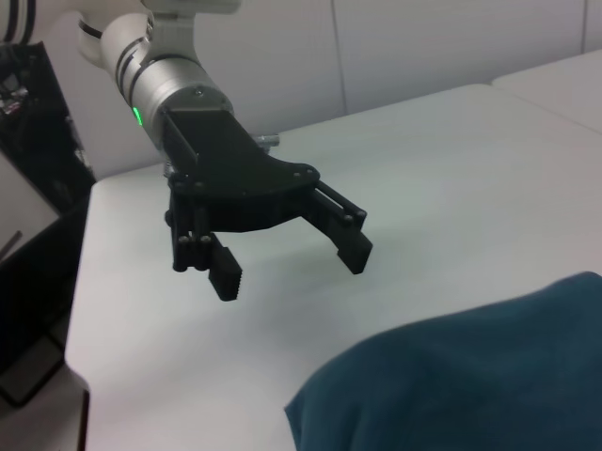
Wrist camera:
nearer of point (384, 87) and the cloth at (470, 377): The cloth at (470, 377).
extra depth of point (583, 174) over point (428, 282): 10cm.
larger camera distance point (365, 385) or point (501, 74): Point (501, 74).
